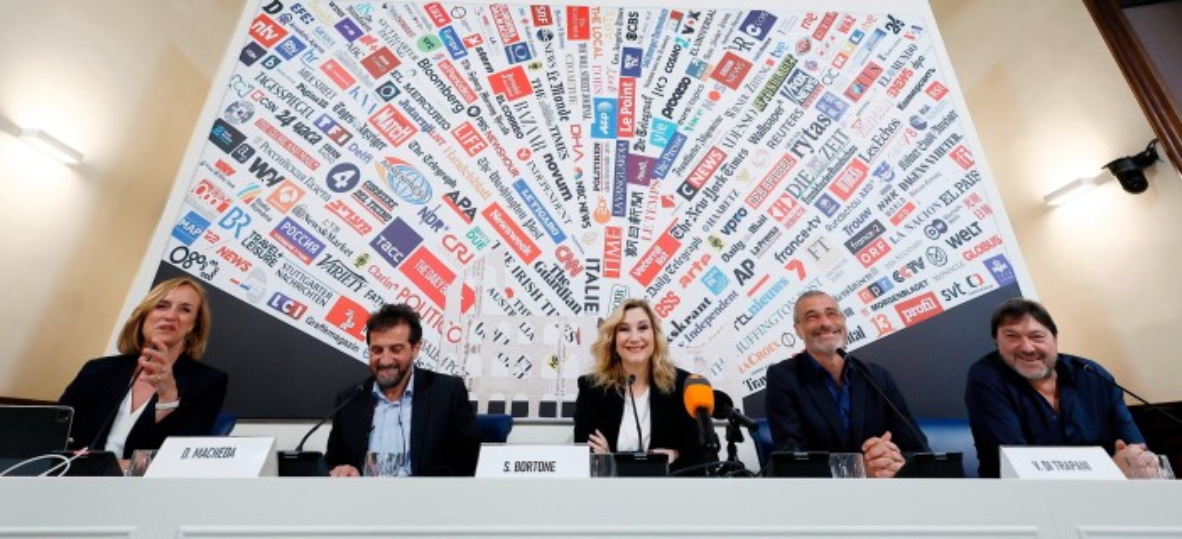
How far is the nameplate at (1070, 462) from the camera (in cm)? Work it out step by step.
Edges: (999, 462), (1115, 463)
True span parallel to the image plane ≈ 19.5 cm
Span in the image = √((1115 - 999)² + (463 - 462)²) = 116 px
Focal length ≈ 610 px
Distance from the camera = focal length · true span / span in the image = 610 · 19.5 / 116 = 102.5 cm
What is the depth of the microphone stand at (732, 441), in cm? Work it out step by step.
Edges: (734, 419), (734, 462)
True span parallel to the image plane ≈ 9.0 cm
Span in the image = 462 - 419 = 43 px
Distance from the camera = focal length · true span / span in the image = 610 · 9.0 / 43 = 127.7 cm
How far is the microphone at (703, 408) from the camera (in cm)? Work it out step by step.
Edges: (696, 374), (703, 447)
True span parallel to the image plane ≈ 14.4 cm
Span in the image = √((703 - 696)² + (447 - 374)²) = 73 px
Distance from the camera = focal length · true span / span in the image = 610 · 14.4 / 73 = 120.3 cm
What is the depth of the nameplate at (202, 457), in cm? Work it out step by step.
Edges: (152, 459), (276, 459)
True span parallel to the image plane ≈ 20.4 cm
Span in the image = 276 - 152 = 124 px
Distance from the camera = focal length · true span / span in the image = 610 · 20.4 / 124 = 100.4 cm
